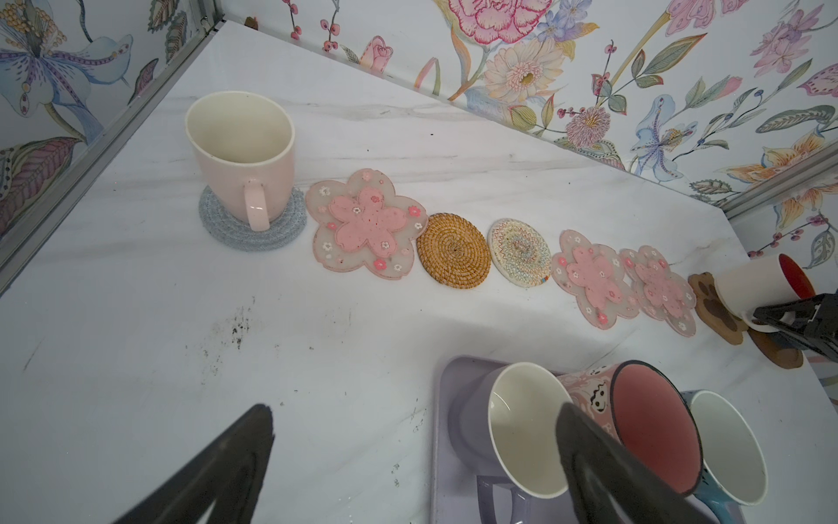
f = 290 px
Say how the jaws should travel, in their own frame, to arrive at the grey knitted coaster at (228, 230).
left 19.2 cm, then down 2.9 cm, then forward 22.7 cm

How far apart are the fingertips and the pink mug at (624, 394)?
26.9 cm

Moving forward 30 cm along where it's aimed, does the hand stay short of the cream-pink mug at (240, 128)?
nope

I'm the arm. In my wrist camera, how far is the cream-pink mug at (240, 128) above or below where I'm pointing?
up 6.3 cm

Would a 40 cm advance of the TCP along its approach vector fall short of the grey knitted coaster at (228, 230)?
nope

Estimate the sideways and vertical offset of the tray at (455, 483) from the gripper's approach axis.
right 3.9 cm, then down 20.9 cm

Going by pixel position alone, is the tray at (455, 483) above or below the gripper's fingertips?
below

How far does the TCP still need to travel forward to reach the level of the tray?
9.2 cm

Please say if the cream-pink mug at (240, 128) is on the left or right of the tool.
left

